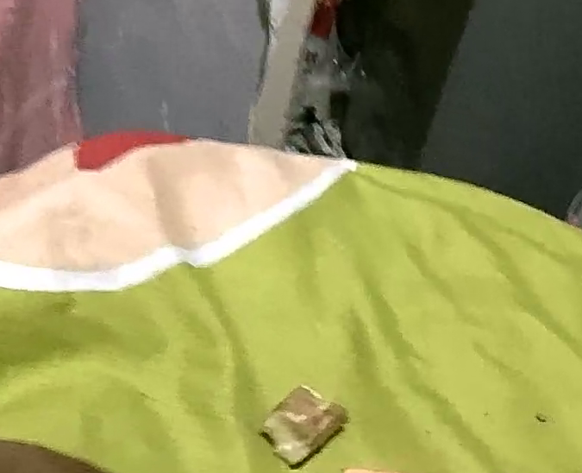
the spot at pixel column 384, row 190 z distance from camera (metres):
0.260
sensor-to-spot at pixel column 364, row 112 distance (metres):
1.395
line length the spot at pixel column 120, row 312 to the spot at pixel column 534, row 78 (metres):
1.061
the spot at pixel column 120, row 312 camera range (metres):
0.147
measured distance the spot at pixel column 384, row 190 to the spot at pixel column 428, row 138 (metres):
0.840
